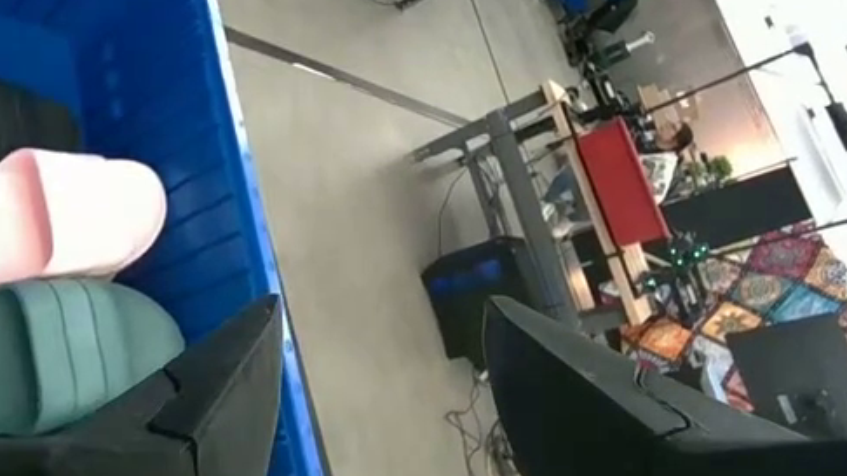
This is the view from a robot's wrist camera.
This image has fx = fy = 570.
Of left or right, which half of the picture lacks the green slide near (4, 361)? right
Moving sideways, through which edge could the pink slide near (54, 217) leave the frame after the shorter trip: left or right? left
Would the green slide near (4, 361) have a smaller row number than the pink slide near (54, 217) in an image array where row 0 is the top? no
